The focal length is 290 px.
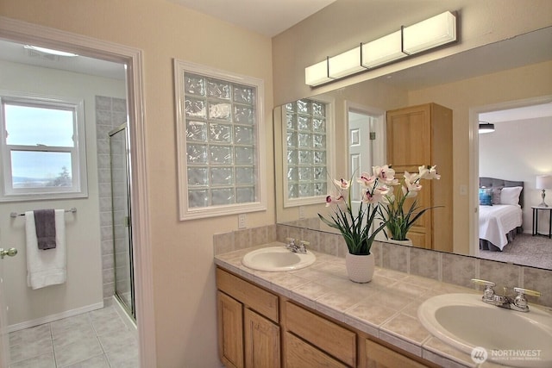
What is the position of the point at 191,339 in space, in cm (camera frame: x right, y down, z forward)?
(-55, 101, 186)

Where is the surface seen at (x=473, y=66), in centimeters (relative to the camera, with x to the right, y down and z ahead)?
(90, -53, 131)

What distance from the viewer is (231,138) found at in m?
2.07

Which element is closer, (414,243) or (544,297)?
(544,297)

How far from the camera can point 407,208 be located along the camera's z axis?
1.50 m

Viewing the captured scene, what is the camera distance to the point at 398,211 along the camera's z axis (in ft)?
5.00

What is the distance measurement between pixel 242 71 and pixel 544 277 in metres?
1.99

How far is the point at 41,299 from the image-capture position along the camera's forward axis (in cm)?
269

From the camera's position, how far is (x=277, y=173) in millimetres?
2260

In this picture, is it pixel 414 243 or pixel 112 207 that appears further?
pixel 112 207

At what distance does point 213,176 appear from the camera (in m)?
1.99

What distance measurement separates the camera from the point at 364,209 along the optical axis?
155 centimetres

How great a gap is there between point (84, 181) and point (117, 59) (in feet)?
5.66

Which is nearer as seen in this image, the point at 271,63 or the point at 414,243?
the point at 414,243

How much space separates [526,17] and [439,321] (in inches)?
49.1

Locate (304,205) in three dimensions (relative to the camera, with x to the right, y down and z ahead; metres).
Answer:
(0.21, 0.16, 2.13)

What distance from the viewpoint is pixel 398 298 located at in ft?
4.00

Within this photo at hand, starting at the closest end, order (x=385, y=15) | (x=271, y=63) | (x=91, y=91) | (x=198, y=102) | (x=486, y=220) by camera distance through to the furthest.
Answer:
(x=486, y=220) < (x=385, y=15) < (x=198, y=102) < (x=271, y=63) < (x=91, y=91)

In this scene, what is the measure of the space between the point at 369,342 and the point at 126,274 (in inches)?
102

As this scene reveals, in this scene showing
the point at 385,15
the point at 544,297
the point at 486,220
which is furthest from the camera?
the point at 385,15

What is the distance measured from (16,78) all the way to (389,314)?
3.37 metres

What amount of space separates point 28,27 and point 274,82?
1.46 meters

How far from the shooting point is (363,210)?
1540 mm
